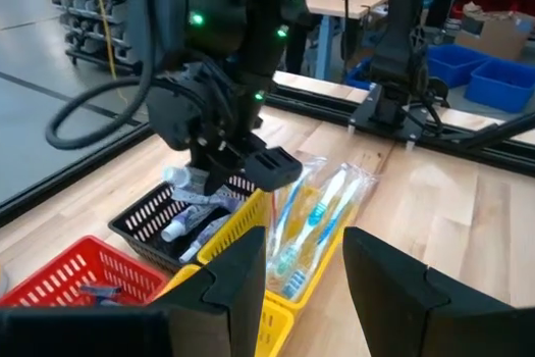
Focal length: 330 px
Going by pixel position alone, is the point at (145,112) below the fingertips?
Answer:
No.
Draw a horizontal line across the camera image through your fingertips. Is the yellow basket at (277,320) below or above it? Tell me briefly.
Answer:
In the camera image, the yellow basket at (277,320) is below the fingertips.
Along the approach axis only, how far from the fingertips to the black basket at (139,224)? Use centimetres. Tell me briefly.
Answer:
24.7 cm more.
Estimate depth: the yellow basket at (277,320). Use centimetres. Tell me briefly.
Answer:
Around 27.9 cm.
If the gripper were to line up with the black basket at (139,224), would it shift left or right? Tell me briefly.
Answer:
Looks like left.
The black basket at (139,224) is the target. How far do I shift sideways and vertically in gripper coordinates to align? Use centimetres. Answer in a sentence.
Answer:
The gripper should go 17.1 cm left and 11.7 cm down.
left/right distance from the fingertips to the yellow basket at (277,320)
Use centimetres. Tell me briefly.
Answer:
Looks like 1.0 cm left.
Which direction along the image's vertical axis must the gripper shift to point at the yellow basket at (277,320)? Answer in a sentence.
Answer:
It's down.
